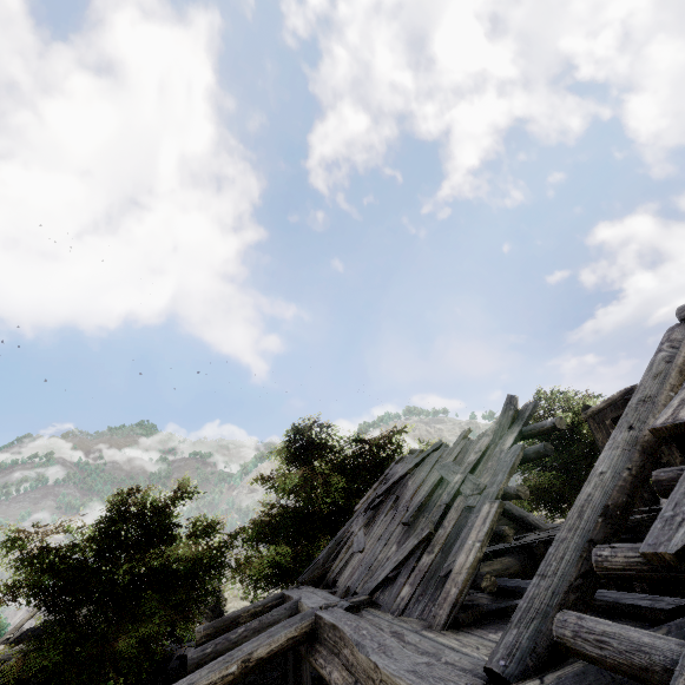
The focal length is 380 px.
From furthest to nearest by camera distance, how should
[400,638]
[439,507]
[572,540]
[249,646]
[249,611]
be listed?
[249,611]
[439,507]
[249,646]
[400,638]
[572,540]

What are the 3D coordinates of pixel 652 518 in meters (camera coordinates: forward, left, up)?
(7.05, -5.94, -3.40)

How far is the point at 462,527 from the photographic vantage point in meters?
5.99

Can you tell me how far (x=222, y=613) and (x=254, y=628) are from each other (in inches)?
95.4

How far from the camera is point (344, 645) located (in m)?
4.90

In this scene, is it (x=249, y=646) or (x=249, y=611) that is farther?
(x=249, y=611)

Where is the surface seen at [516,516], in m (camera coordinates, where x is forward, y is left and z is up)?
(10.37, -4.91, -4.95)

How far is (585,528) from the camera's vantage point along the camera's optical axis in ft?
11.0

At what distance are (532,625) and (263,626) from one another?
7063 millimetres

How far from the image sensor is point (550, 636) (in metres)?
2.80

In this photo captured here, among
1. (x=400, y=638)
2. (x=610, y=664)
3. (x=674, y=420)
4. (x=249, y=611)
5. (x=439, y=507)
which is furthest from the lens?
(x=249, y=611)

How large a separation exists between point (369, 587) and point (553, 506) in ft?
69.6

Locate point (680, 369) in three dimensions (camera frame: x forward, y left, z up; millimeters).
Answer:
(4555, -4131, -355)

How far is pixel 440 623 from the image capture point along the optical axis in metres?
4.60

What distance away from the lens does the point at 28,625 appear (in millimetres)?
63586

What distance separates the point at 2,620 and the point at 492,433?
50097 millimetres

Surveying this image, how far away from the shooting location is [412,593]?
566cm

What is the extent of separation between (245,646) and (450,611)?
11.8 feet

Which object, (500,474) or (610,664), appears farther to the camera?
(500,474)

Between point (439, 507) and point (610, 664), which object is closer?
point (610, 664)

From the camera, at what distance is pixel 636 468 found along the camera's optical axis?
3.72 meters

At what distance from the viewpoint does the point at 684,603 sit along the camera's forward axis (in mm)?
3525

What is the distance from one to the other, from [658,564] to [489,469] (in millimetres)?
4638
